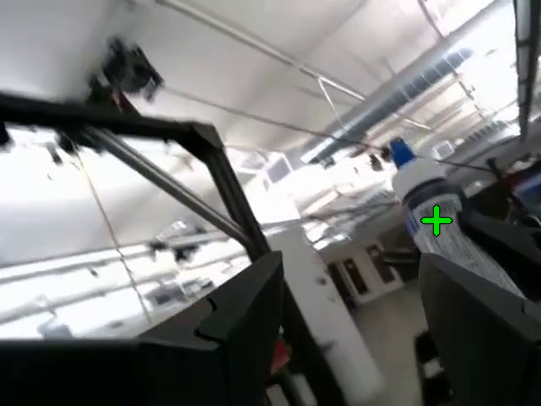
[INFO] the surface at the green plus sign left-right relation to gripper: right
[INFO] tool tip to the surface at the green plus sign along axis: 0.059 metres
